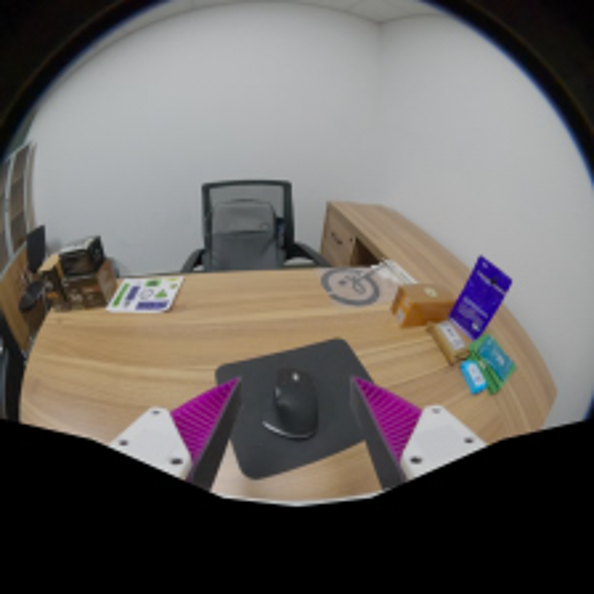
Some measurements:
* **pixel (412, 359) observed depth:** 43 cm
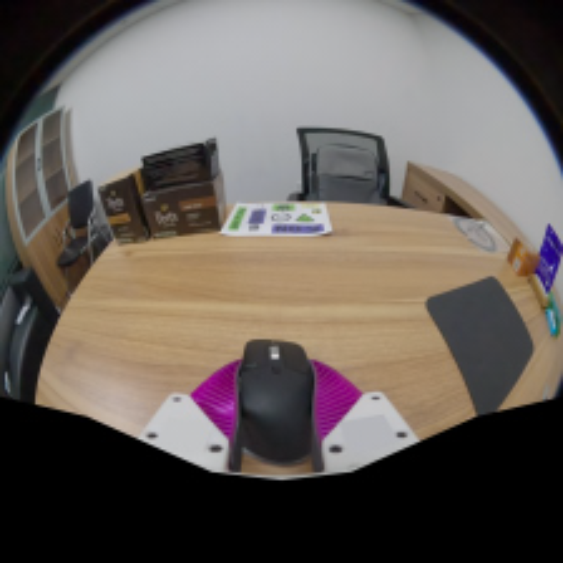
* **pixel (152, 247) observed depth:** 37 cm
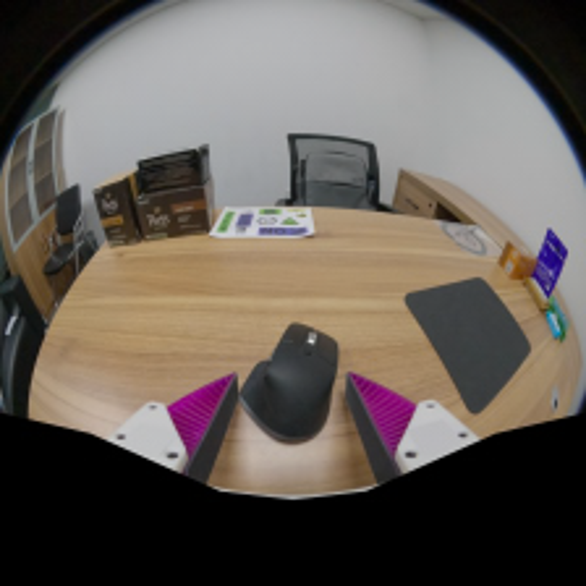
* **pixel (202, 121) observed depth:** 113 cm
